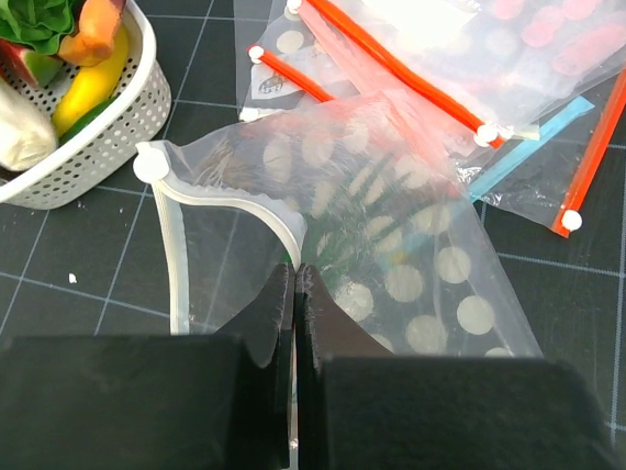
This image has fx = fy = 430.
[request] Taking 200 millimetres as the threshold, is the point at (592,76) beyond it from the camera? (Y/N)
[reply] Y
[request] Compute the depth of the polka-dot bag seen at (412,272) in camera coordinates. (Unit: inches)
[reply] 13.0 inches
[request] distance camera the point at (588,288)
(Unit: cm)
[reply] 32.8 centimetres
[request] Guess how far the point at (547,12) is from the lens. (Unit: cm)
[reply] 38.4 centimetres
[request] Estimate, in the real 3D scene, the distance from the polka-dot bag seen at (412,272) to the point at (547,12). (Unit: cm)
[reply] 27.2 centimetres
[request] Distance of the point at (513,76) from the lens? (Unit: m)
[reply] 0.377 metres
